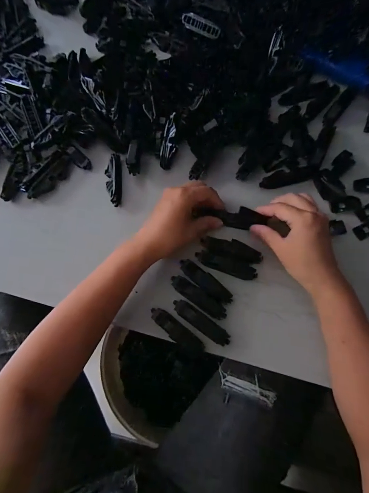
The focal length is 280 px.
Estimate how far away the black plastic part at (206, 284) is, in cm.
35.8
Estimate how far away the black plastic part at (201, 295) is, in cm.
35.7
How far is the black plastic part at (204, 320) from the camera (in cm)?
35.0
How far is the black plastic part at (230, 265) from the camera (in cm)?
36.6
